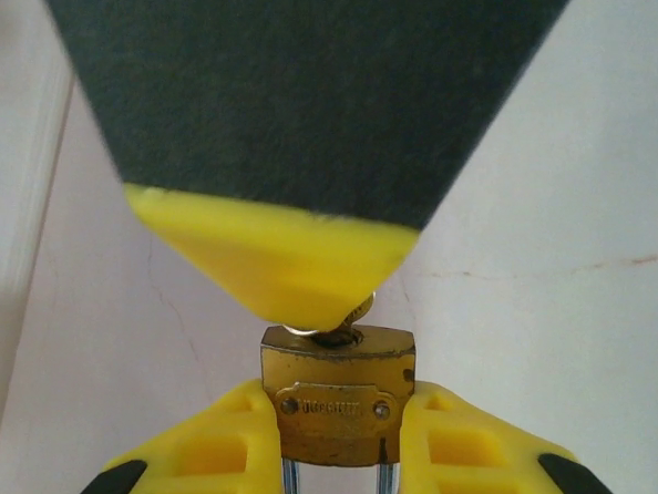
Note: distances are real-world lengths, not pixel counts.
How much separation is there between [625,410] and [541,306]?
51 millimetres

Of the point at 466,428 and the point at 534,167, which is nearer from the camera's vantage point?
the point at 466,428

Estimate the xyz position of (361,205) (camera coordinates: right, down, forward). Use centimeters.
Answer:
(0.4, -0.4, 4.7)

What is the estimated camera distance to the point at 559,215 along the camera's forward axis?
0.651 ft

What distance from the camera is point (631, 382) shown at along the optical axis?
6.75 inches

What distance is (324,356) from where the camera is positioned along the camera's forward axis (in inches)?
3.12

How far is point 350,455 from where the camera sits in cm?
8.1

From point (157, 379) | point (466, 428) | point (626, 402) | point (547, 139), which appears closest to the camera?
point (466, 428)

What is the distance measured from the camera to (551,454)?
0.063m

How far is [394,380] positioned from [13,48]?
2.030 ft

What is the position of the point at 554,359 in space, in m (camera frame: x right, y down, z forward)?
(0.099, 0.050, 0.189)

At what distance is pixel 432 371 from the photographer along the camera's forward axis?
0.219 meters

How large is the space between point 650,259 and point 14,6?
656 mm

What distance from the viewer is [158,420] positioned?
33.4 centimetres

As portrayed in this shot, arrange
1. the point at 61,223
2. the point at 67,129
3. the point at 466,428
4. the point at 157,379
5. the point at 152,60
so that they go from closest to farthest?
the point at 152,60, the point at 466,428, the point at 157,379, the point at 61,223, the point at 67,129

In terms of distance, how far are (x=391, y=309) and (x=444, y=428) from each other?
16.8 centimetres

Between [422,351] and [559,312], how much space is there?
68mm

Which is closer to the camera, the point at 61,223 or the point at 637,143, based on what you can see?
the point at 637,143

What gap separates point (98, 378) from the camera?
15.44 inches

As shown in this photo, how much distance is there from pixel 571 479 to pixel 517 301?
0.156 metres

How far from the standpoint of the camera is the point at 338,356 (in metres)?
0.079

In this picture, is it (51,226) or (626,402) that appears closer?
(626,402)

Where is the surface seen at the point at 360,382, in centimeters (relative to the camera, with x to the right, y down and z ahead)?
(0.6, 2.5, 7.9)
